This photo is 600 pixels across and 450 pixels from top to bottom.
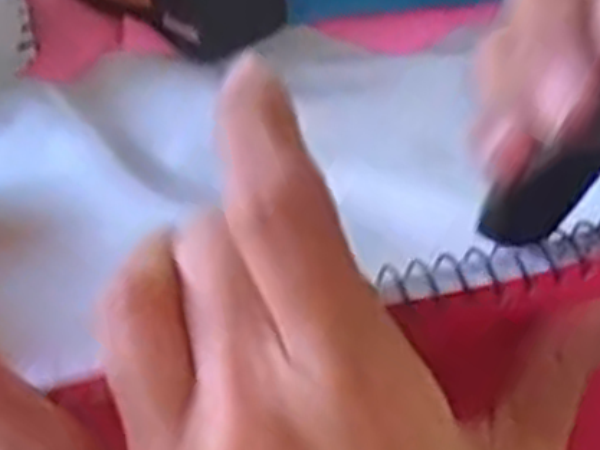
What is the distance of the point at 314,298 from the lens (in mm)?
180

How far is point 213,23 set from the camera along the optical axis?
0.723 m

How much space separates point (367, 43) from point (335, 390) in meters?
0.581

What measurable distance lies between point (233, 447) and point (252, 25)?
0.581 meters

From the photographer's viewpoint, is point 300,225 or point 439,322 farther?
point 439,322

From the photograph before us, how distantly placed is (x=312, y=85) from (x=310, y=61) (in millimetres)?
32

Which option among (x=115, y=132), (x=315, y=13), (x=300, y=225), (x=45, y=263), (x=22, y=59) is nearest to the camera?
(x=300, y=225)

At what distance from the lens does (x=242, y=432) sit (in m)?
0.182

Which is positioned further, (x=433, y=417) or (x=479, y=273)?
(x=479, y=273)

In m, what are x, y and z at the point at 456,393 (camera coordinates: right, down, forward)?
(0.032, 0.034, 0.213)

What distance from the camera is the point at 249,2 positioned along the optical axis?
0.727 metres

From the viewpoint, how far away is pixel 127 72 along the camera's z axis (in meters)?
0.722

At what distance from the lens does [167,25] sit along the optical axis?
2.415 feet

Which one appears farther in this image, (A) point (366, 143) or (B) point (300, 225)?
(A) point (366, 143)

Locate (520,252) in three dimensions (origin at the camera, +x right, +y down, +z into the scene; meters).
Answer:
(0.046, 0.006, 0.216)

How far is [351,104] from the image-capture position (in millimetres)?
667

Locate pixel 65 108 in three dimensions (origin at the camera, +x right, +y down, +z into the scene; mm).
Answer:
(-155, -77, 701)

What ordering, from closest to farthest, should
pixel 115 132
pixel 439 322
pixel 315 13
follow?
pixel 439 322 < pixel 115 132 < pixel 315 13

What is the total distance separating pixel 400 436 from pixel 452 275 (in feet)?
0.141

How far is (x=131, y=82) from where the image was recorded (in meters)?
0.713

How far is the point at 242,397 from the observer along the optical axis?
0.186 metres

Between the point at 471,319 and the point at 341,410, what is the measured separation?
4.6 cm

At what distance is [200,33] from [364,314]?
56.2 cm
